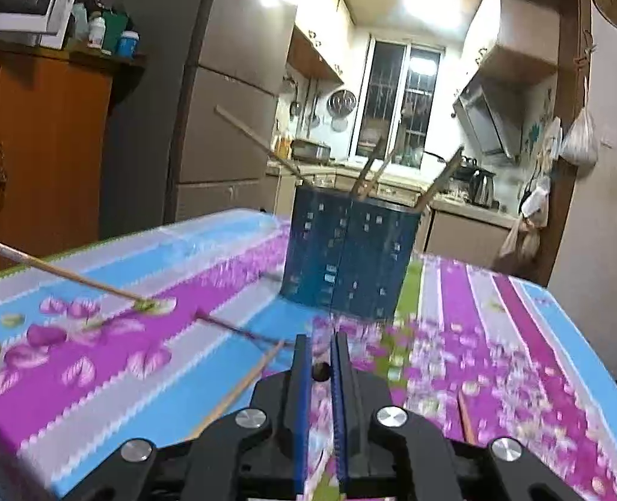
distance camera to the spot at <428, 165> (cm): 352.9
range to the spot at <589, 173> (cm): 124.4
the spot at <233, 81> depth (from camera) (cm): 110.2
